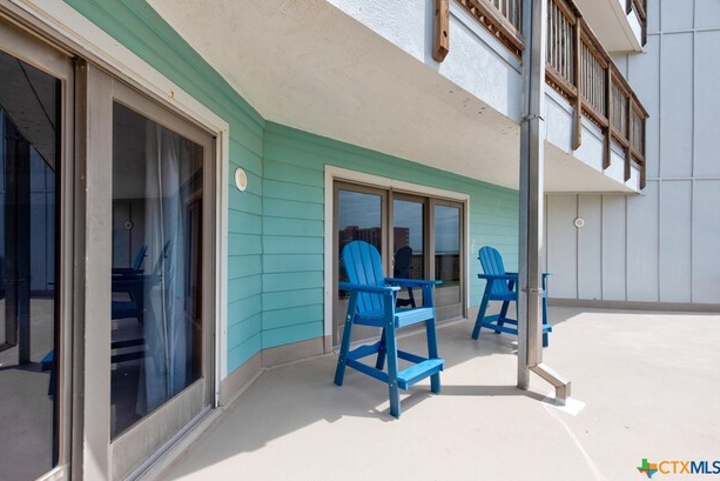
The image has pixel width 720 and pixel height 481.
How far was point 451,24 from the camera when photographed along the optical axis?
1.96 meters

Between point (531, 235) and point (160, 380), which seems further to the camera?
point (531, 235)

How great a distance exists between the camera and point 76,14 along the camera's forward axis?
116 cm

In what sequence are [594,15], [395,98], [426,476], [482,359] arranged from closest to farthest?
1. [426,476]
2. [395,98]
3. [482,359]
4. [594,15]

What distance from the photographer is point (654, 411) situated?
2.15m

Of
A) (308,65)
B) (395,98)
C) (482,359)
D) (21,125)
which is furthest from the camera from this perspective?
(482,359)

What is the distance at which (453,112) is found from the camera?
95.2 inches

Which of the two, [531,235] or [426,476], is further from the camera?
[531,235]

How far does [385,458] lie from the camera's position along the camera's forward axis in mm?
1668

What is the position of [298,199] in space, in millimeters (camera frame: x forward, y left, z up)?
(2939, 504, 340)

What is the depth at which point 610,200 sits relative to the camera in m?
5.99

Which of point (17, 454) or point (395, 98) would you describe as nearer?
point (17, 454)

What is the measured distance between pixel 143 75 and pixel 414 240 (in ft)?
10.3

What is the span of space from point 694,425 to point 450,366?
1474 millimetres

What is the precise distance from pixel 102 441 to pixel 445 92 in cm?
232

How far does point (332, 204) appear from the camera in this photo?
3.23 m

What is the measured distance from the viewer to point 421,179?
4053 millimetres

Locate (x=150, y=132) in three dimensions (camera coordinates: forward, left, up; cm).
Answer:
(165, 97, 50)

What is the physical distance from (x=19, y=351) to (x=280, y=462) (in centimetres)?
143

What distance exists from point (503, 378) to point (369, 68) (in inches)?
91.6

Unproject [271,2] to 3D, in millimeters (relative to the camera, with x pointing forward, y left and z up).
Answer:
(1368, 338, 912)

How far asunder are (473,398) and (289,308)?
59.9 inches

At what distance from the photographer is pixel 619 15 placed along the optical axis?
16.7ft
